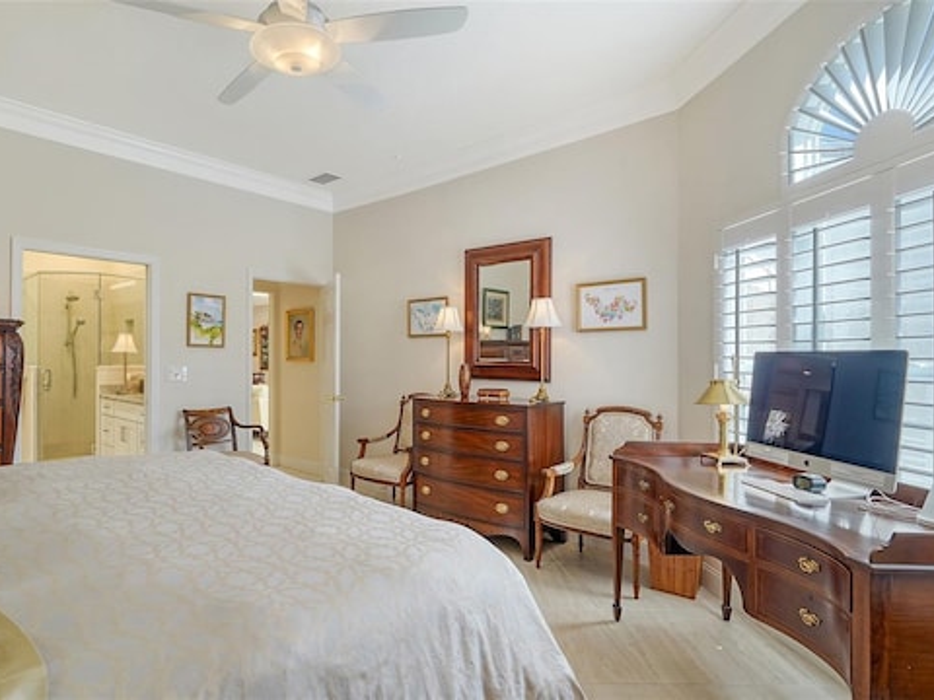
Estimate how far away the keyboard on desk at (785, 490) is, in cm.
172.4
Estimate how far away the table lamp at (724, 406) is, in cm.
215.8
